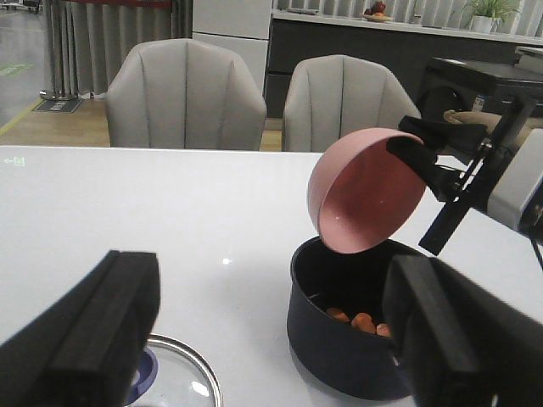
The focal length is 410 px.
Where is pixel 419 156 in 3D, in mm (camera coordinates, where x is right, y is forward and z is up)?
(130, 370, 25)

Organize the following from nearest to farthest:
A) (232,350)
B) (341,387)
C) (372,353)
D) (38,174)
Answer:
1. (372,353)
2. (341,387)
3. (232,350)
4. (38,174)

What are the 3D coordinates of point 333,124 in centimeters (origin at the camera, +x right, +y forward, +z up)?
(20.1, 137.3, 20.0)

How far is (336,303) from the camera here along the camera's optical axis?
49.6 cm

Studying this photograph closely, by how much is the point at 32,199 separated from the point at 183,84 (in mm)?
704

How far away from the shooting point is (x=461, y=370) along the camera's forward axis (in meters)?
0.071

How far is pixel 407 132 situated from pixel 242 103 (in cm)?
90.9

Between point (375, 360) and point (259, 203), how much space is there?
39.5cm

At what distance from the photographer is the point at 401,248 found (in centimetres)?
46.1

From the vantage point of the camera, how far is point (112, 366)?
2.82 inches

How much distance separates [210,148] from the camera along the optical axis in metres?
1.307

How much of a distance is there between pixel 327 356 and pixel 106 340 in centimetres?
34.6

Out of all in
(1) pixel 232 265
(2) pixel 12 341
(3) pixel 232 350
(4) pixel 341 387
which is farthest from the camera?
(1) pixel 232 265

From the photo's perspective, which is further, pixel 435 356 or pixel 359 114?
pixel 359 114

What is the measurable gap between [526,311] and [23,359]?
23.41 inches

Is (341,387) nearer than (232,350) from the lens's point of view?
Yes

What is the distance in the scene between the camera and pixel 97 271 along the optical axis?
8.9cm

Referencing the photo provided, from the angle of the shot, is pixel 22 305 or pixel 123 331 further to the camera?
pixel 22 305

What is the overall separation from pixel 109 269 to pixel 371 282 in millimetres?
441

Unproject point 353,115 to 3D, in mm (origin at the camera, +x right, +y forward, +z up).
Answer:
(268, 1375, 228)

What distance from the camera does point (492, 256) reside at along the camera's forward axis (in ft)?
2.105

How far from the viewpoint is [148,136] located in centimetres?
123.8

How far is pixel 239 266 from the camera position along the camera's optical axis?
54.9 cm
